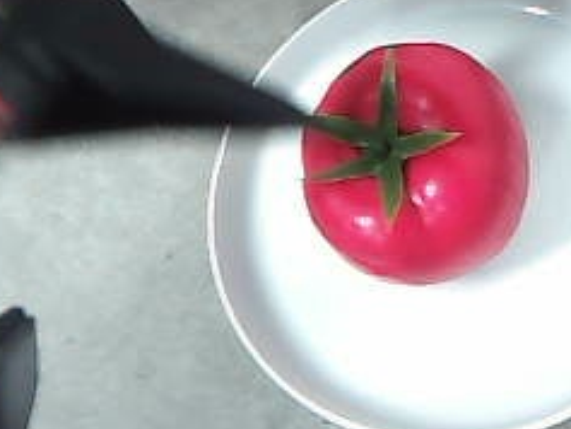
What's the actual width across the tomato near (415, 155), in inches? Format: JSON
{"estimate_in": 2.9}
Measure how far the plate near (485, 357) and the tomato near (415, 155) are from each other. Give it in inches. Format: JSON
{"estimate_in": 3.0}
